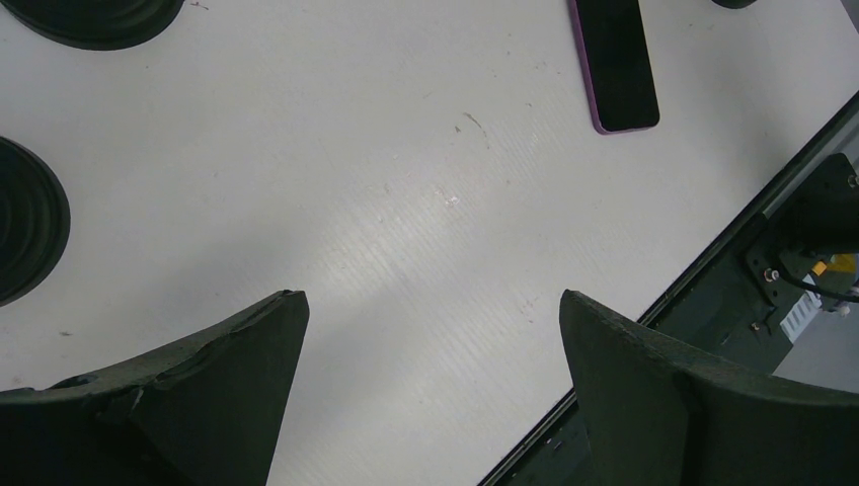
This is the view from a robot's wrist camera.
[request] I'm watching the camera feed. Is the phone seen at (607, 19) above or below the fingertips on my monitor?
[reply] above
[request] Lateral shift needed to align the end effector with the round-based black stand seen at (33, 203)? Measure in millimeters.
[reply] 245 to the left
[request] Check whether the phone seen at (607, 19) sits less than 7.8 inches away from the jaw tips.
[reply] no
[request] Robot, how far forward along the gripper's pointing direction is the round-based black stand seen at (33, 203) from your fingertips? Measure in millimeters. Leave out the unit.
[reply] 108
